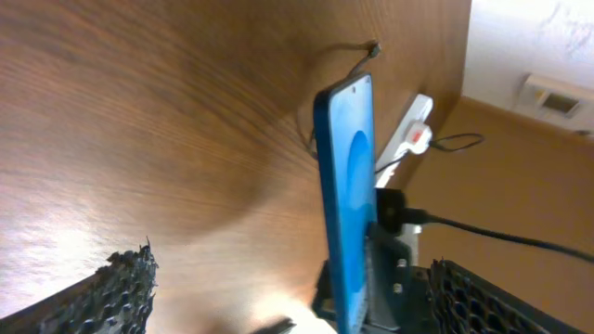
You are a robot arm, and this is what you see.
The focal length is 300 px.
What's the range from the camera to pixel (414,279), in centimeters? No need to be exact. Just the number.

23

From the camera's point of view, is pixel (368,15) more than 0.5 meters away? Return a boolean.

false

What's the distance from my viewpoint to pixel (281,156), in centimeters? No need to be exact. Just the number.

32

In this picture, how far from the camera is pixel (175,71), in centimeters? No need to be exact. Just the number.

19

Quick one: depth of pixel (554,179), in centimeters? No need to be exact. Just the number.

78

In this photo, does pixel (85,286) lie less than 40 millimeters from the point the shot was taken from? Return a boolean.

false

